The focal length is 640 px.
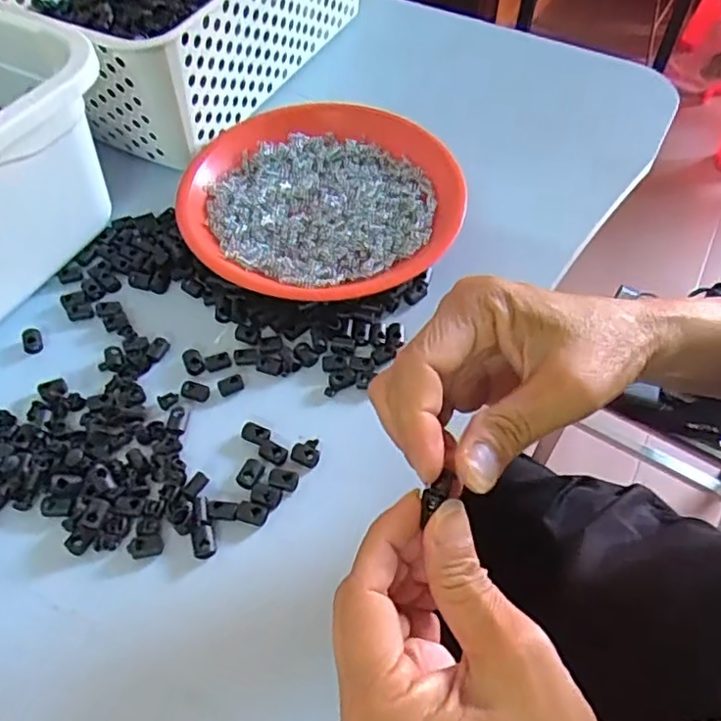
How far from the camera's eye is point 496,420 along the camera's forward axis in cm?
24.1

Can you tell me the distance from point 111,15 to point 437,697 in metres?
0.52

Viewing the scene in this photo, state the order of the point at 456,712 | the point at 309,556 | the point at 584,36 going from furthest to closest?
the point at 584,36
the point at 309,556
the point at 456,712

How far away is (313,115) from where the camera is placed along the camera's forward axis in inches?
19.04

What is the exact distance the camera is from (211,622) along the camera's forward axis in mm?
297

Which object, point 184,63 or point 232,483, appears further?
point 184,63

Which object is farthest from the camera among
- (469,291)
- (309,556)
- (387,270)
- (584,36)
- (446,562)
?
(584,36)

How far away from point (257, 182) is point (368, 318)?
0.465 ft

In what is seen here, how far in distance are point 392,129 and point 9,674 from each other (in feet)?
1.35

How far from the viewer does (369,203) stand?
45.4 centimetres

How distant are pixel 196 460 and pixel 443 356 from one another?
0.17 metres

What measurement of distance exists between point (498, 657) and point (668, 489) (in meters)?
0.90

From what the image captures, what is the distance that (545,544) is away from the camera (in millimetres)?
476

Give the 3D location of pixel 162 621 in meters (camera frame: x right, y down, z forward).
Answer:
(-0.092, 0.122, 0.297)

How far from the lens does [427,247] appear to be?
423 mm

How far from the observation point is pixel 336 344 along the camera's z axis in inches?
15.42

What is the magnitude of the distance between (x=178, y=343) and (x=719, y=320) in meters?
0.30

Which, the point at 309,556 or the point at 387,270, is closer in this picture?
the point at 309,556

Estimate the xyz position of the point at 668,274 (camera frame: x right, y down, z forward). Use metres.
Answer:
(0.705, -0.196, 1.455)

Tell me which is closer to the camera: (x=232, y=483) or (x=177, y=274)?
(x=232, y=483)

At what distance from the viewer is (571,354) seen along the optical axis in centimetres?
24.8

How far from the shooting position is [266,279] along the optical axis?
0.41 meters

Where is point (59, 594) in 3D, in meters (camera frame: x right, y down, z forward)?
(-0.144, 0.111, 0.303)
